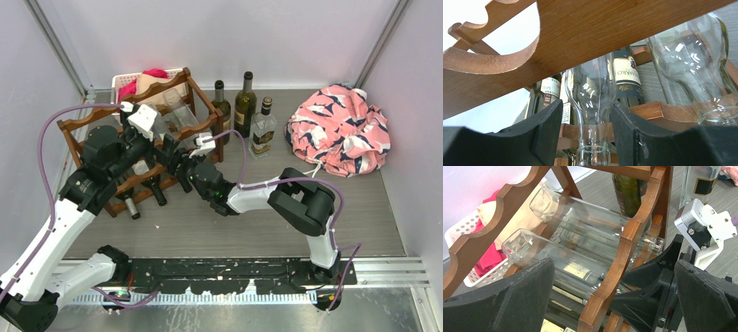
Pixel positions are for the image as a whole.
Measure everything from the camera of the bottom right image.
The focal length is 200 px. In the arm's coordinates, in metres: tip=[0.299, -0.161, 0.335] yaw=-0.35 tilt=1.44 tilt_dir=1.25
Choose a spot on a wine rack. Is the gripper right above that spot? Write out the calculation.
Wine rack: at (627, 236)
Going straight down, the gripper lands at: (630, 301)
Gap right in the image ≈ 0.005 m
Gap up in the image ≈ 0.057 m
Image right, in the arm's axes = (cos(yaw), sin(yaw)) = (cos(-0.35), sin(-0.35)) = (0.939, -0.343)
Image up, in the arm's axes = (-sin(yaw), cos(yaw)) = (0.343, 0.939)
Move = gap right × image right + gap up × image up = 0.005 × (0.939, -0.343) + 0.057 × (0.343, 0.939) = (0.024, 0.052) m
Target = tip + move = (0.299, -0.161) + (0.024, 0.052) = (0.323, -0.109) m
Length of the move = √(0.024² + 0.052²) = 0.057 m
Lined up (within 0.02 m)? 0.057 ≥ 0.02, so no
